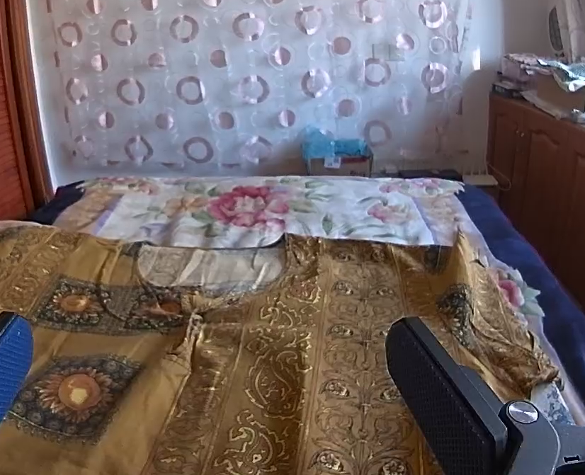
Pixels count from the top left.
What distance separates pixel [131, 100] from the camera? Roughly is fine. 209 cm
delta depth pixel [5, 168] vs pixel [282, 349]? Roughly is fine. 81 cm
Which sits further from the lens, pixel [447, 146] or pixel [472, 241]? pixel [447, 146]
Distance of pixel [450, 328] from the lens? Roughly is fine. 37 cm
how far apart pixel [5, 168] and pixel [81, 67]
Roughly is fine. 110 cm
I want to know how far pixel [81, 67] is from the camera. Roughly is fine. 200 cm
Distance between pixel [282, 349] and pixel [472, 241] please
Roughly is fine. 93 cm
